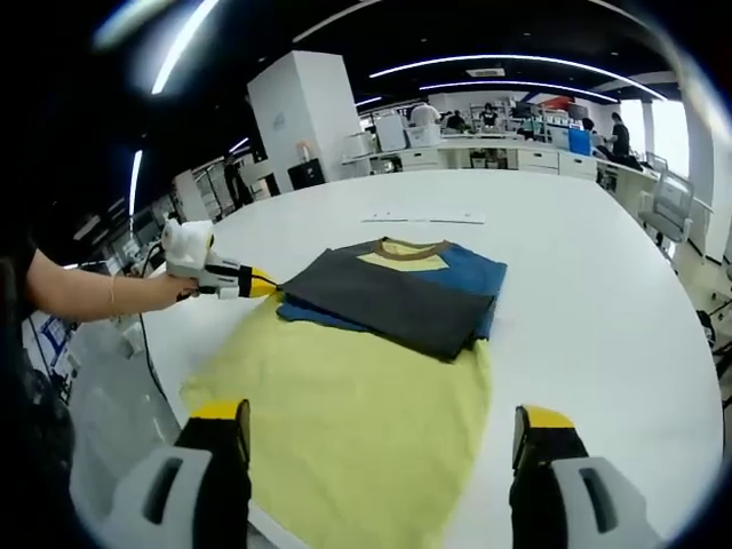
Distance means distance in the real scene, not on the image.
How long would a straight line from point column 416, row 116 to point column 421, row 286 be?
=> 2814 millimetres
Depth comparison between the folded garment located at column 395, row 295 and point column 532, row 151: which is farther?
=> point column 532, row 151
How far is it from the yellow template located at column 355, row 418 over to the folded garment located at column 395, row 295?
=> 165 millimetres
Please tell me the depth of the yellow template located at column 355, row 418 as seen from the camera.
=> 194 millimetres
If I drew a straight line from point column 532, row 151 to point column 313, row 159, how long would it be?
=> 2296 millimetres
is the camera less than 1100 millimetres away from point column 313, row 159
Reply YES or NO.
=> NO
How far back from the lens is point column 416, row 116?
=> 2218 millimetres
